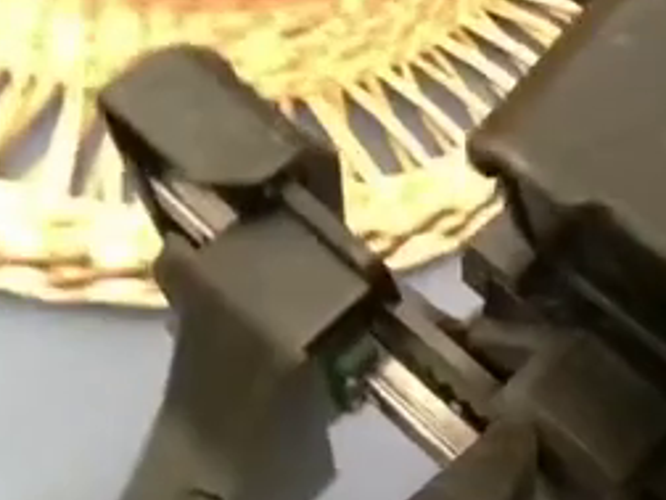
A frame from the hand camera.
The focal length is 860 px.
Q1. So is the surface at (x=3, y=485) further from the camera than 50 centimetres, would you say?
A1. No

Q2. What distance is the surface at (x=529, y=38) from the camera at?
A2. 31.1 centimetres

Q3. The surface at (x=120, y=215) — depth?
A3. 24.7 centimetres

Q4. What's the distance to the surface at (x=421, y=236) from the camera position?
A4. 26.0 centimetres

